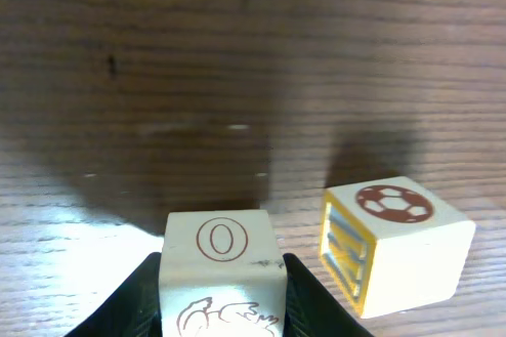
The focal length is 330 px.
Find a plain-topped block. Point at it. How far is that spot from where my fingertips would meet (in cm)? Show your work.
Where the fingertips would meet: pixel (217, 271), depth ≈ 9.5 cm
Plain-topped block: pixel (222, 281), depth ≈ 7.7 cm
Ahead = object depth - fingertip depth = 7.7 - 9.5 = -1.8 cm
Right of the fingertips ≈ 0.1 cm
Down from the fingertips ≈ -0.4 cm
Total distance = sqrt(ahead^2 + right^2 + down^2) = sqrt((-1.8)^2 + 0.1^2 + (-0.4)^2) = 1.8 cm
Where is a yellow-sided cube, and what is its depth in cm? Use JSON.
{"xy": [397, 235], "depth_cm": 8.7}
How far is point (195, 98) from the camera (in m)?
0.092
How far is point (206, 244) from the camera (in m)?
0.086
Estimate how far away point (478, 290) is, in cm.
15.4
